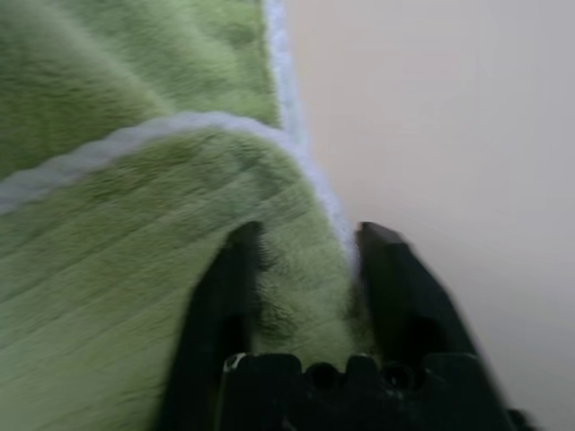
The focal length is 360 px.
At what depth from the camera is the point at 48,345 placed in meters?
0.110

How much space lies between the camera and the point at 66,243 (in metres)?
0.120

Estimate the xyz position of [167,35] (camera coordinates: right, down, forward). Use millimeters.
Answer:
(-43, -68, 131)

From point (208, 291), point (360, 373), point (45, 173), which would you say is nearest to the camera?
point (360, 373)

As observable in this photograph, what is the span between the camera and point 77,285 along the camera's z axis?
117 millimetres

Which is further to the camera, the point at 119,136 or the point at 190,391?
the point at 119,136

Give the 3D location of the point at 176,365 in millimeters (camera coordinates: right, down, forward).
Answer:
(-21, 29, 70)

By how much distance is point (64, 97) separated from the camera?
126mm

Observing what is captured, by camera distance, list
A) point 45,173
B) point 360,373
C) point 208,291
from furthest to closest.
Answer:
point 45,173 > point 208,291 > point 360,373

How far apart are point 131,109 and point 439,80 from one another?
0.108m

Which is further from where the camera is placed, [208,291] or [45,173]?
[45,173]

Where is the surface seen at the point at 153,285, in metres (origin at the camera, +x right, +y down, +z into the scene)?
(-0.042, 0.021, 0.112)

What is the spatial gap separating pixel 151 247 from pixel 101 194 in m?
0.026

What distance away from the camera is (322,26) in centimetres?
13.1

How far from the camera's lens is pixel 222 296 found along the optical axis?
0.276ft

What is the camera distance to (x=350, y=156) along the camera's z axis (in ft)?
0.417

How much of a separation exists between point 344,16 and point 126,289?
0.123m

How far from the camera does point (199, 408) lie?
0.208ft

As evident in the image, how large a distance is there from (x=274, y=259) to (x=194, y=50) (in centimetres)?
8.3

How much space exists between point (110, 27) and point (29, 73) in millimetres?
33

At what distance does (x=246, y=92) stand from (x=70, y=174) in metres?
0.068

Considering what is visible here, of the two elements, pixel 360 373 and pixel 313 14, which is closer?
pixel 360 373

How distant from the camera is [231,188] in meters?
0.122
